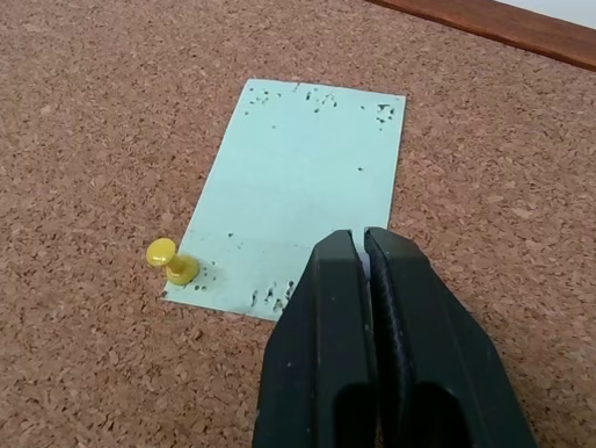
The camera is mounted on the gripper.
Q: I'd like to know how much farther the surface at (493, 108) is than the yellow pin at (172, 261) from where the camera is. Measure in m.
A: About 0.031 m further away.
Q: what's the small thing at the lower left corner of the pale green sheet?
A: yellow push pin
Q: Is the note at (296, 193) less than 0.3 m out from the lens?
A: Yes.
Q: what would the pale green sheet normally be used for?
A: writing notes
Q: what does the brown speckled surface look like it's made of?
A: cork
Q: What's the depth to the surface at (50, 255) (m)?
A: Close to 0.120 m.
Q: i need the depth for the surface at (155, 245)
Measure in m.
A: Depth: 0.105 m.
